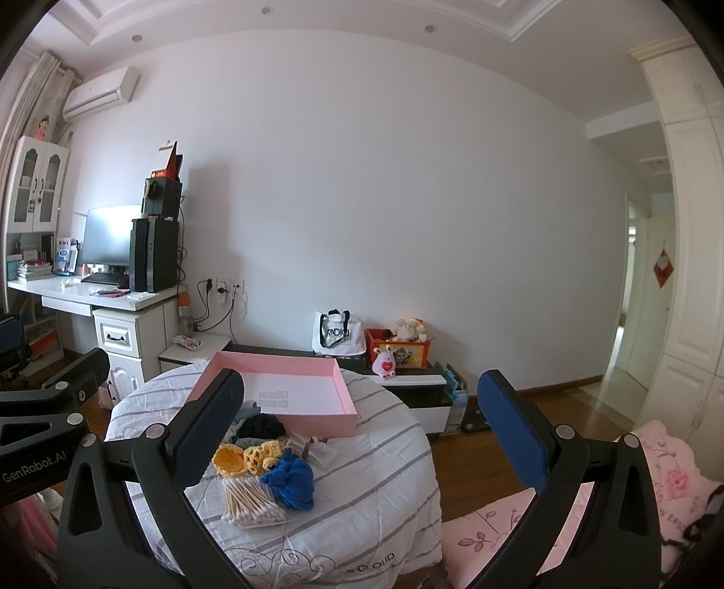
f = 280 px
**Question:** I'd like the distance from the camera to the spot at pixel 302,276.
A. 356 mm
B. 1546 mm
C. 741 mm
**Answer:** B.

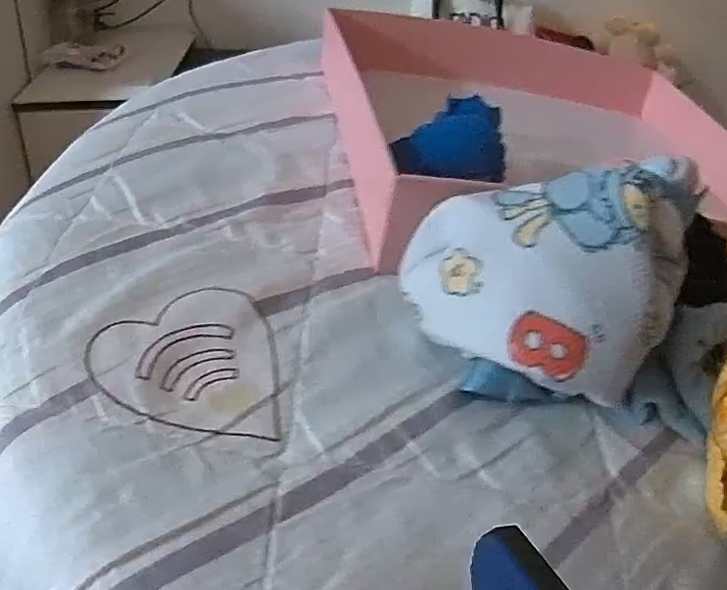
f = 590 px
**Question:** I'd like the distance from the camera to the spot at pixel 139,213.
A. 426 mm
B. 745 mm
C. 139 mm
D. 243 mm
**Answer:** D.

